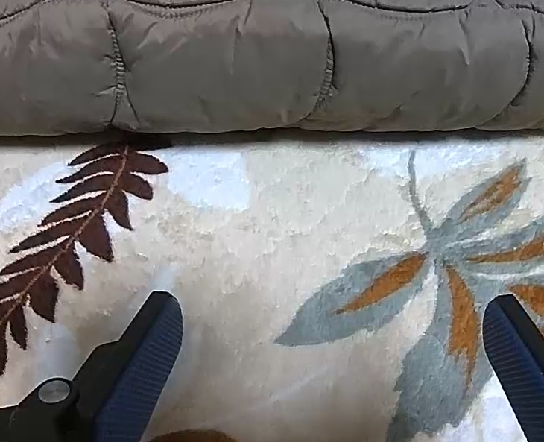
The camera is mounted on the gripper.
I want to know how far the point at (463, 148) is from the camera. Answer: 24.5 centimeters
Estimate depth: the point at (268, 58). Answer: 19.0 centimeters
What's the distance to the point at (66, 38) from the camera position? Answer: 18.4 centimeters
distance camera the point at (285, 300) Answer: 19.7 centimeters
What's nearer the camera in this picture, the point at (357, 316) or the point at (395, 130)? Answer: the point at (357, 316)
